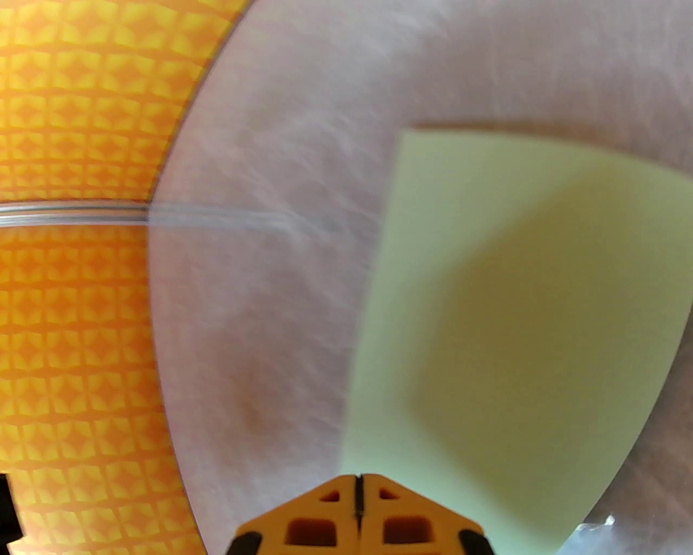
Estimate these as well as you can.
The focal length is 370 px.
**Of the orange patterned wall at (80, 162) and the table at (260, 325), which lies nearer to the camera?
[1] the table [2] the orange patterned wall**
1

**What's the depth of the sheet at (514, 270) in this frame?
[1] 9 cm [2] 17 cm**
1

**Compute the norm of the vector from the surface at (419, 153) to the table at (260, 325).
[1] 7 cm [2] 13 cm**
2

**Which has the larger distance to the camera, the surface at (639, 320) or the surface at (419, 153)?
[1] the surface at (639, 320) [2] the surface at (419, 153)**
2

